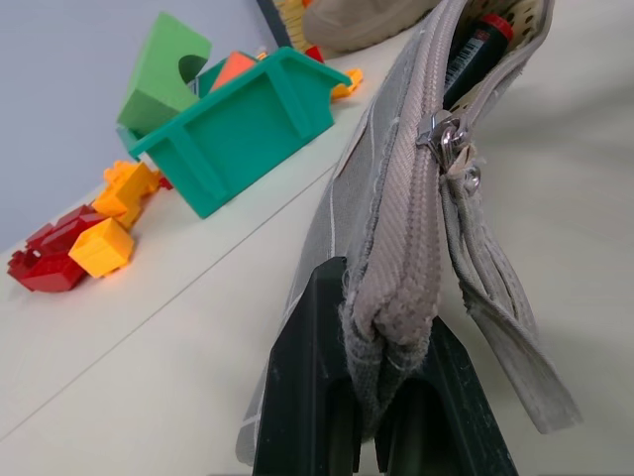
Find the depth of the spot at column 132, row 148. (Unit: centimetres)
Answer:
28 cm.
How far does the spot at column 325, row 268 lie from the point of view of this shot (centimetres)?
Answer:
8 cm.
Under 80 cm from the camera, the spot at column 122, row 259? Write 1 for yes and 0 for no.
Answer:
1
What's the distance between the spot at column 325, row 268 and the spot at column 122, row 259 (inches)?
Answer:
11 in.
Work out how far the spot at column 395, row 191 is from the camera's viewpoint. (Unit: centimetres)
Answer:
7 cm.
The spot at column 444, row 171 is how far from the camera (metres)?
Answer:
0.07 m.
